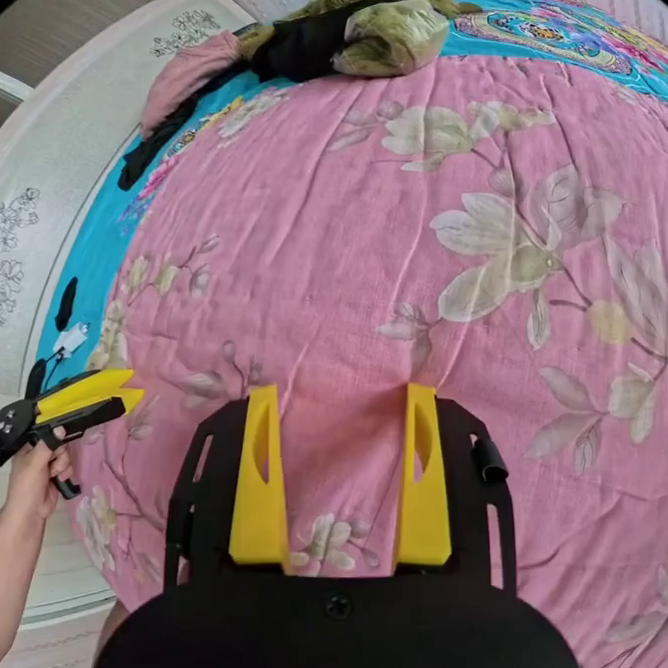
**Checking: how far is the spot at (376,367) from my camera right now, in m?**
Around 0.177 m

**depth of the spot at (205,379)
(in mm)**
Around 233 mm

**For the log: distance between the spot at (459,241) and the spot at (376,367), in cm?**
Around 10.8 cm

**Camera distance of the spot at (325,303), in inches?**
Around 8.1 in

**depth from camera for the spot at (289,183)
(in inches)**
Around 10.9 in

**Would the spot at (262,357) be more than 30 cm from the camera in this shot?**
No

